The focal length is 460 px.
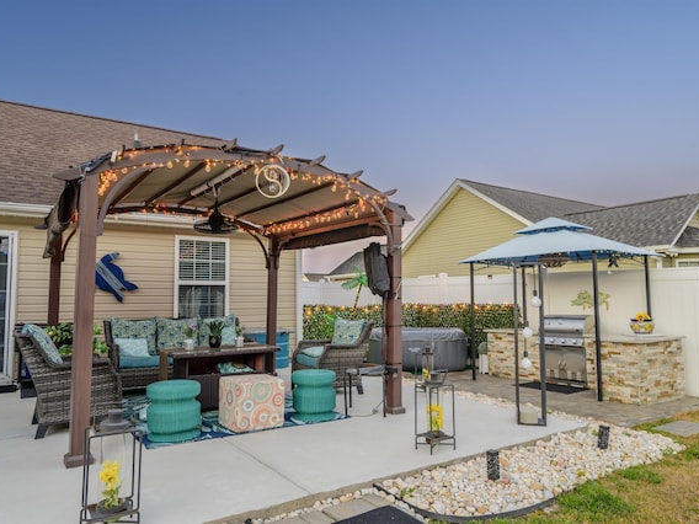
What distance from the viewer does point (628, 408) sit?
18.6ft

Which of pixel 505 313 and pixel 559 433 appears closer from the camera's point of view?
pixel 559 433

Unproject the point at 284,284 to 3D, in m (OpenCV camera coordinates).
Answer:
(-1.32, 0.46, 9.38)

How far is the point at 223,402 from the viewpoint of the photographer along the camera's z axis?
477 cm

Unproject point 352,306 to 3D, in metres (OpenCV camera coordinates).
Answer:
(0.08, 1.15, 11.80)

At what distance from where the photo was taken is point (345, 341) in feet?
22.3

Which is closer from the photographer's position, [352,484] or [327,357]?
[352,484]

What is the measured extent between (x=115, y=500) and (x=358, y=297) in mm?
9445

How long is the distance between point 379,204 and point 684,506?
3671 mm

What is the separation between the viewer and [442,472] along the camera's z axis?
352 cm

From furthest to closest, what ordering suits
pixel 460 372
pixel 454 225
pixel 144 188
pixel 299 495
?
pixel 454 225 → pixel 460 372 → pixel 144 188 → pixel 299 495

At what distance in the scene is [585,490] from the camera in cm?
327

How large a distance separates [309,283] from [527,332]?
7.54 m

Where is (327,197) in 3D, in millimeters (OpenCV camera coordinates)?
(-262, -784, 5594)

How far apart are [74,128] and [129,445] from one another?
816cm

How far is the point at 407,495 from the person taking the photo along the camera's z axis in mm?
3149

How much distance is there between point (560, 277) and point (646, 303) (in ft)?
4.68

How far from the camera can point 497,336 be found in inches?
319

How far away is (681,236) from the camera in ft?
37.3

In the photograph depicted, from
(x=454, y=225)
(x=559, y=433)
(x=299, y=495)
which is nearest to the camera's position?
(x=299, y=495)

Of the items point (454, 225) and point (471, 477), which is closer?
point (471, 477)

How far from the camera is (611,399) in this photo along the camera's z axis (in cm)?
612

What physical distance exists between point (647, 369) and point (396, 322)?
135 inches
